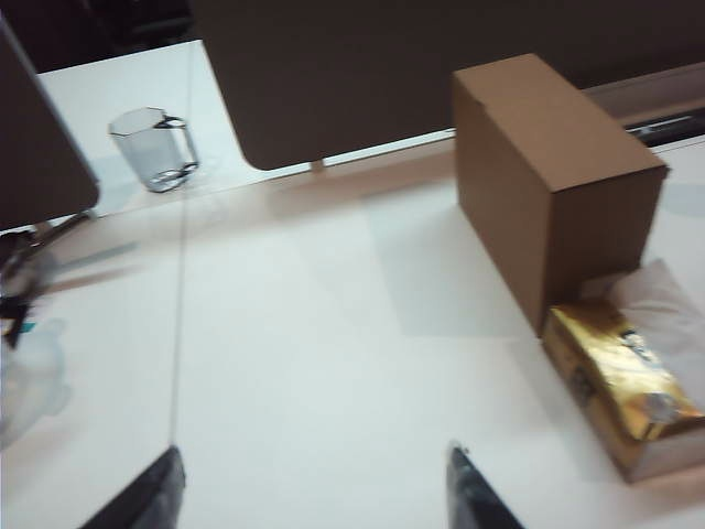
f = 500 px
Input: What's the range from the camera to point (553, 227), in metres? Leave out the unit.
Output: 0.389
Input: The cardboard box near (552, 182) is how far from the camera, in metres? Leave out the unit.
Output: 0.372
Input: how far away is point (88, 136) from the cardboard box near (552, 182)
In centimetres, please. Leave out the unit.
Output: 88.8
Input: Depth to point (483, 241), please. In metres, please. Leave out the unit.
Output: 0.579
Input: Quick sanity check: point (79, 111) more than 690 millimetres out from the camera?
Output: Yes.
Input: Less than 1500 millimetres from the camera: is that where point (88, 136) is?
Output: Yes.
